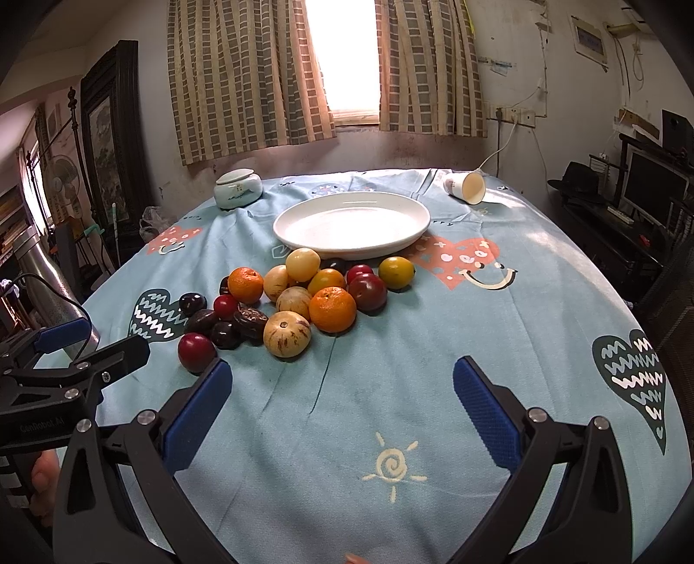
The light blue patterned cloth seen at [477, 339] is more remote from the camera than the point at [136, 353] by 12.1 cm.
A straight line from the light blue patterned cloth seen at [477, 339] to the empty white oval plate seen at [352, 224] would be 30.2 cm long.
The range from the camera to the red plum seen at [196, 346] is 22.5 cm.
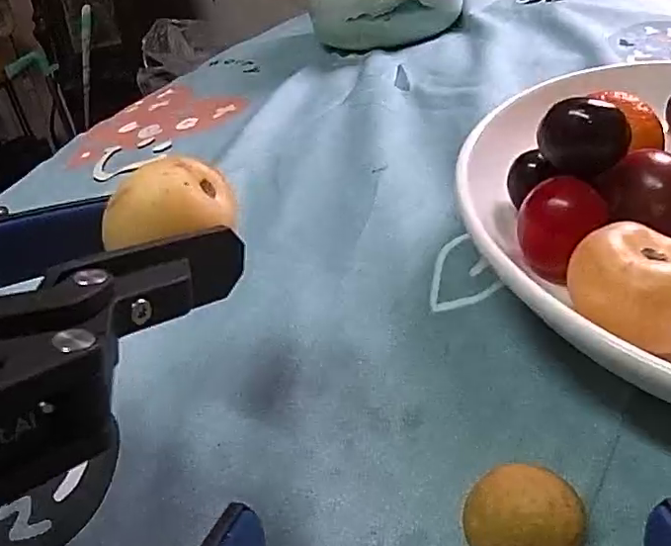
The point at [501, 417] is more remote from the camera than the small yellow-green fruit seen at [522, 517] by 4.5 cm.
A straight line from the small yellow-green fruit seen at [522, 517] to the point at [283, 497] would be 7.4 cm long.
The range from the camera to the point at [231, 175] is 34.0 cm.
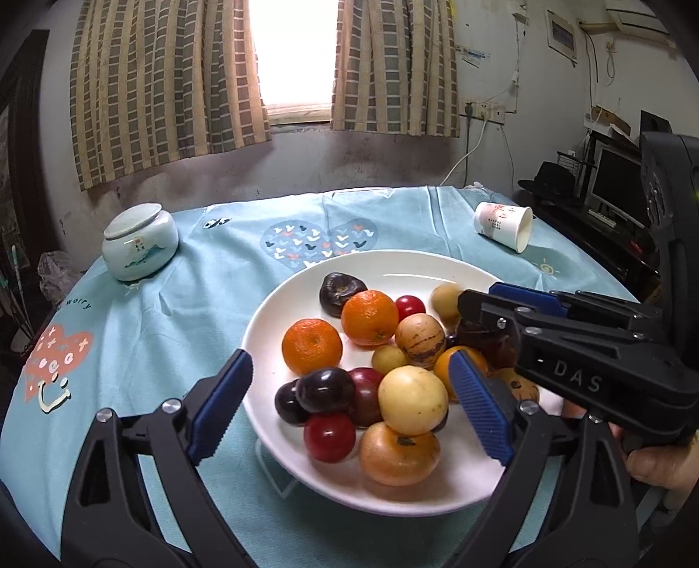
The pale lidded ceramic jar seen at [140, 243] is more remote from the camera than the white plate seen at [271, 315] by 6.5 cm.
A straight line from the point at [198, 174] to the point at [213, 440] would be 104.1 cm long.
The range from the camera to the paper cup seen at [505, 227] is 34.1 cm.
